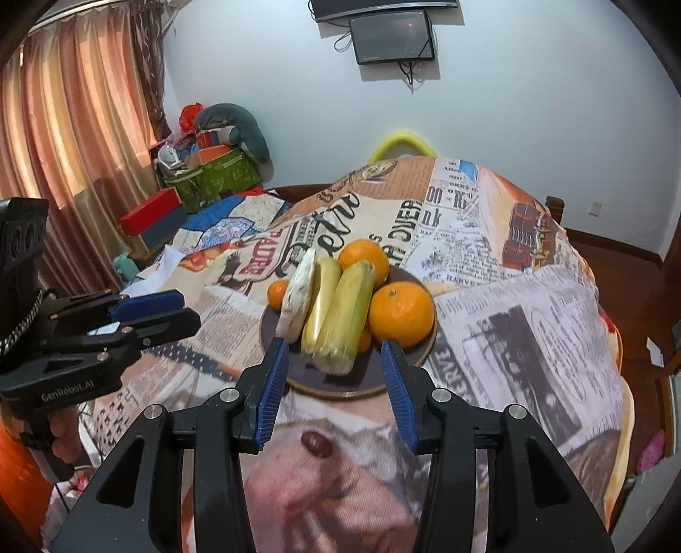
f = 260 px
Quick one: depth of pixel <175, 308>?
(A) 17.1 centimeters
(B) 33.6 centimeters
A
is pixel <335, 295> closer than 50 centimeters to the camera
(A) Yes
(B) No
A
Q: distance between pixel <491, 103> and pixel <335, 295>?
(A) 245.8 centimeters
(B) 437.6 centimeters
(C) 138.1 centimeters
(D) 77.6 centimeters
C
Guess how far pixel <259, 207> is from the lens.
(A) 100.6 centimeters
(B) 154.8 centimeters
A
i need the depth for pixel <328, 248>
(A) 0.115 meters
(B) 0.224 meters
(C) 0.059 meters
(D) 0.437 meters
D
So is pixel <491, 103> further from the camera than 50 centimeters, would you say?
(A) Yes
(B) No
A
